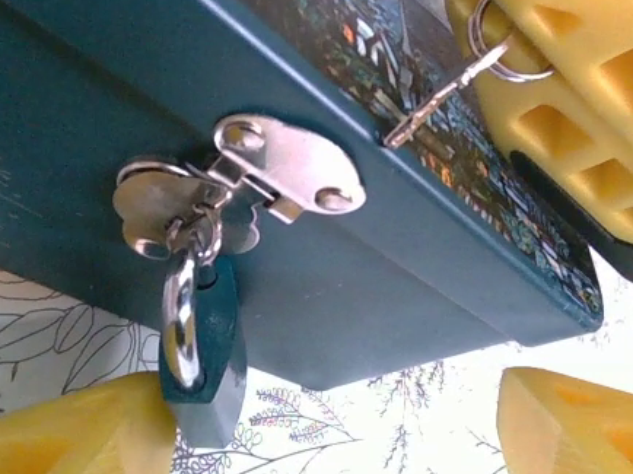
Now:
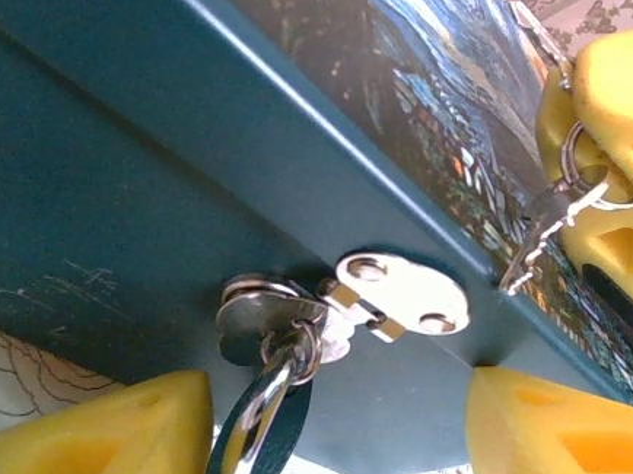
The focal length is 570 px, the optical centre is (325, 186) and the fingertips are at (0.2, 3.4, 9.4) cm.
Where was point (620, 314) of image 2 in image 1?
[553, 206]
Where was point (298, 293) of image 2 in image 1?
[190, 174]
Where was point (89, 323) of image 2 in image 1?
out of view
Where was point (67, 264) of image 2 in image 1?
out of view
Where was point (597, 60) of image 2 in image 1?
out of view
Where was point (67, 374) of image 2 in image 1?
out of view
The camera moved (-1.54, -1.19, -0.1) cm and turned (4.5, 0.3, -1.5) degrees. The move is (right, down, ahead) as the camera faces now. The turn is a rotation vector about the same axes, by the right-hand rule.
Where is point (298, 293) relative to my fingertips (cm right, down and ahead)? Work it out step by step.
Match in image 1: (190, 174)
Lens distortion: small
Corrected for the turn = (190, 174) rotated by (-4.5, -0.3, 1.5) degrees = (186, 215)
Shift in x = 186 - 298 = -112 px
Pixels from centre = 186 - 325 = -139 px
Depth = (focal length * move right - pixels from centre * move ahead) / shift = (570 * (-1.54) - (-139) * (-0.1)) / (-112) = (-877.8 - 13.9) / (-112) = -891.7 / (-112) = 8.0 cm
Right of the camera = (x - centre x) * depth / focal length = (298 - 325) * 8.0 / 570 = -0.4 cm
Down from the camera = (y - centre y) * depth / focal length = (293 - 186) * 8.0 / 570 = 1.5 cm
Offset = (right, down, depth) - fingertips = (-0.4, 1.5, 8.0) - (0.2, 3.4, 9.4) = (-0.6, -1.9, -1.4) cm
Would the fingertips close on that exact spot? no
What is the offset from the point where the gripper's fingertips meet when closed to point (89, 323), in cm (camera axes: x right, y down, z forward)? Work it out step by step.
Match in image 1: out of view, so can't triangulate
Estimated depth ~ 9.0 cm
Right of the camera = (x - centre x) * depth / focal length = (89 - 325) * 9.0 / 570 = -3.7 cm
Down from the camera = (y - centre y) * depth / focal length = (323 - 186) * 9.0 / 570 = 2.2 cm
Offset = (right, down, depth) - fingertips = (-3.7, 2.2, 9.0) - (0.2, 3.4, 9.4) = (-3.9, -1.2, -0.4) cm
Would the fingertips close on that exact spot? maybe
